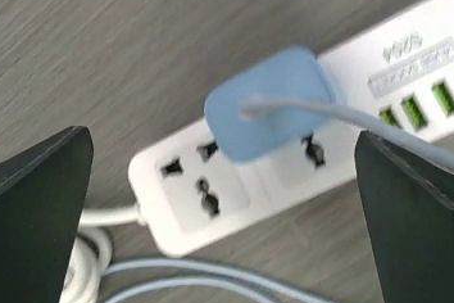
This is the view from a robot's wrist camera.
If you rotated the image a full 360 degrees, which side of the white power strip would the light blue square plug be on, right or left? left
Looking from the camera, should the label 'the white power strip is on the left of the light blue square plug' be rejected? yes
